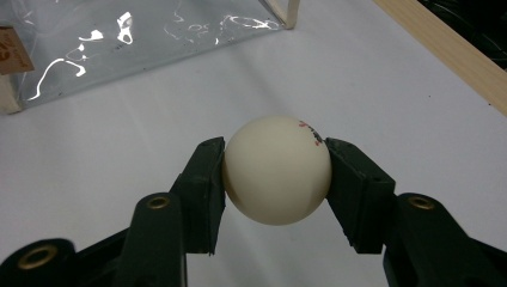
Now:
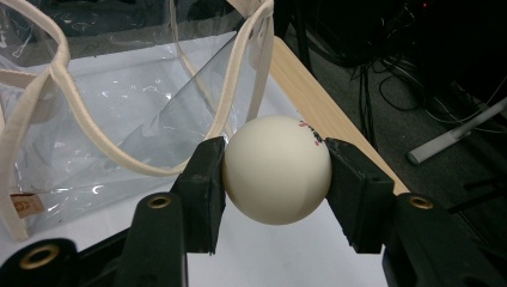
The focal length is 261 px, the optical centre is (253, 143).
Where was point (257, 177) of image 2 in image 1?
moved
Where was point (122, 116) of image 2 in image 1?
out of view
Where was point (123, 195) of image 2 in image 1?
[140, 66]
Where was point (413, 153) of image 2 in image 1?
hidden
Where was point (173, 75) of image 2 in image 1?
out of view
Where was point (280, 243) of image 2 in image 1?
[356, 120]
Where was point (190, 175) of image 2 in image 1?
on the gripper
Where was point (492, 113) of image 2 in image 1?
out of view
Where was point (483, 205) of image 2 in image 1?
out of view
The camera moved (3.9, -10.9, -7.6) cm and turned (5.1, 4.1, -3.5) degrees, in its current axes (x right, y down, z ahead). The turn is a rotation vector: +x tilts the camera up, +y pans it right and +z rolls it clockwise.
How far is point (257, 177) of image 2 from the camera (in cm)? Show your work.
Same point in image 1: it moved, so can't triangulate
Depth by eye ≈ 7.7 cm
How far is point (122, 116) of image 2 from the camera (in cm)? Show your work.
Same point in image 1: out of view, so can't triangulate
Depth by eye ≈ 34.2 cm
